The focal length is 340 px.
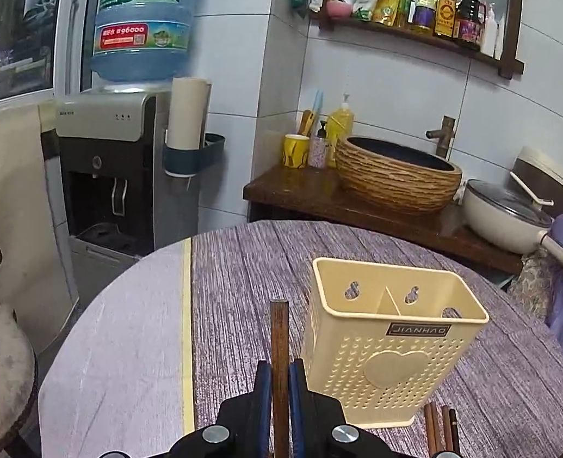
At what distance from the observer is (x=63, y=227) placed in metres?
0.855

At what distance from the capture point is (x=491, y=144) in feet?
3.415

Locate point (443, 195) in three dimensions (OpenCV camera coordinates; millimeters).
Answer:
(431, -104, 824)

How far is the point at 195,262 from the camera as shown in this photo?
51.6 centimetres

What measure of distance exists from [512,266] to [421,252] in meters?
0.330

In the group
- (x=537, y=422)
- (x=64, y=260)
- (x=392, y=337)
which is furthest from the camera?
(x=64, y=260)

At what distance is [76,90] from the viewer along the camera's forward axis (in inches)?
31.73

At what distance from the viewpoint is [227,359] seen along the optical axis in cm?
34.9

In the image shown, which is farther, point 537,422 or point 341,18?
point 341,18

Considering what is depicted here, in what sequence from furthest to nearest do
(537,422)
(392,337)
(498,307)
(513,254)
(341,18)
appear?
(341,18) > (513,254) > (498,307) > (537,422) > (392,337)

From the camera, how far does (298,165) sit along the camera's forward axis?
44.67 inches

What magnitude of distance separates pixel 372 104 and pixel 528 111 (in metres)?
0.609

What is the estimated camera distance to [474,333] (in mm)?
227

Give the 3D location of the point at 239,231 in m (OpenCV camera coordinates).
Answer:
(-0.079, 0.004, 0.634)

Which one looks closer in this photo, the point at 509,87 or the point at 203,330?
the point at 203,330

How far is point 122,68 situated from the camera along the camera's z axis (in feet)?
2.252

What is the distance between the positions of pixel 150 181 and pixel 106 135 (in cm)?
16.0

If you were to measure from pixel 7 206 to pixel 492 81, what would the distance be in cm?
155.2

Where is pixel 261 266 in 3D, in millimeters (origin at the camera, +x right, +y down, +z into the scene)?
(-32, 60, 534)

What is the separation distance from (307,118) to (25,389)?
1.136 m

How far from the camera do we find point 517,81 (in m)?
0.917

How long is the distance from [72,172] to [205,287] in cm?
60.8

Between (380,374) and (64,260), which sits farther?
(64,260)
